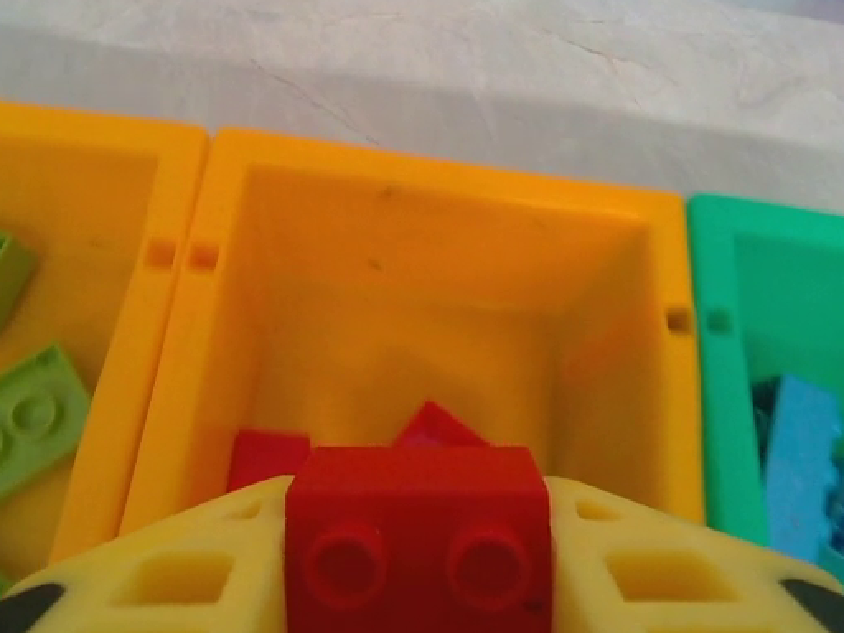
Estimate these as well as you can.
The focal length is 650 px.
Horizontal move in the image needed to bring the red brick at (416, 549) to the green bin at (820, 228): right.
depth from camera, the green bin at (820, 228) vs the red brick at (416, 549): farther
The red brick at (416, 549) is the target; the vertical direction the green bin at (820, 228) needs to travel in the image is down.
